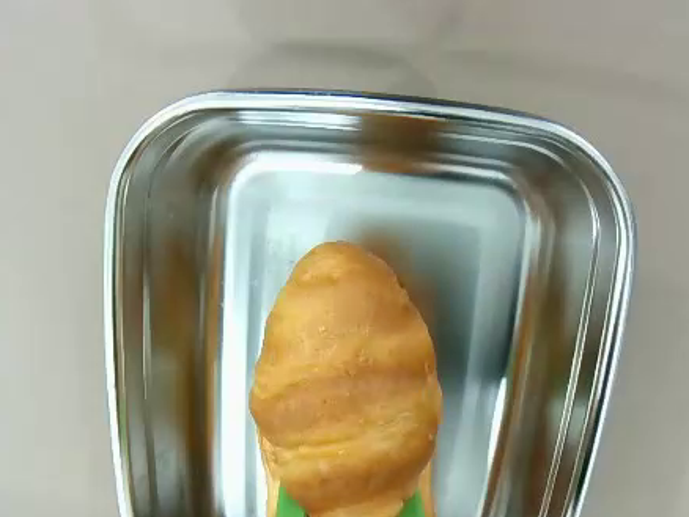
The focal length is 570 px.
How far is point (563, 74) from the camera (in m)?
0.160
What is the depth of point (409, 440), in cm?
11.7
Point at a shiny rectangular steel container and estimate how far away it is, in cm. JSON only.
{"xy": [496, 212], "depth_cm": 16.8}
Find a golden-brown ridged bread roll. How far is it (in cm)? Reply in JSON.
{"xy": [346, 396], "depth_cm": 11.6}
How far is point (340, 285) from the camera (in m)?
0.119
